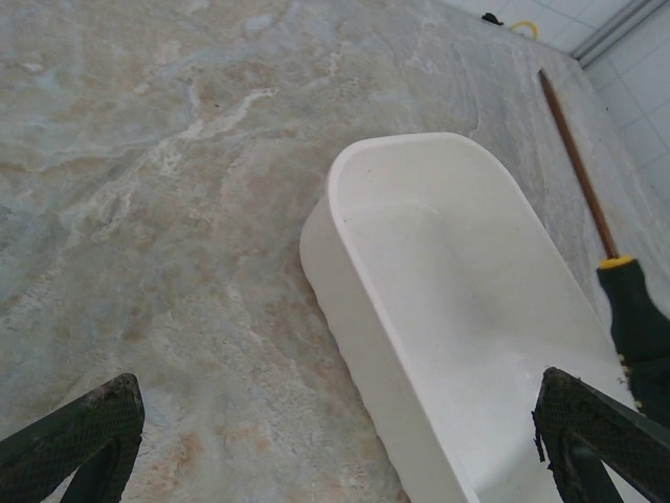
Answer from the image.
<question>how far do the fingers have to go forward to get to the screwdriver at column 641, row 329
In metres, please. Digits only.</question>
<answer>0.079</answer>
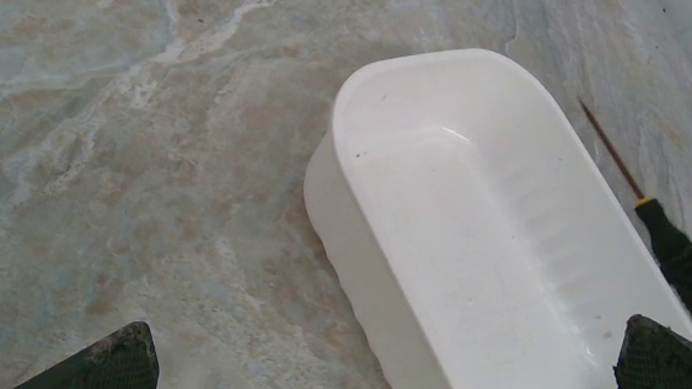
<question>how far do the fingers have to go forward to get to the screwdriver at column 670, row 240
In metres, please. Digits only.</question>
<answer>0.215</answer>
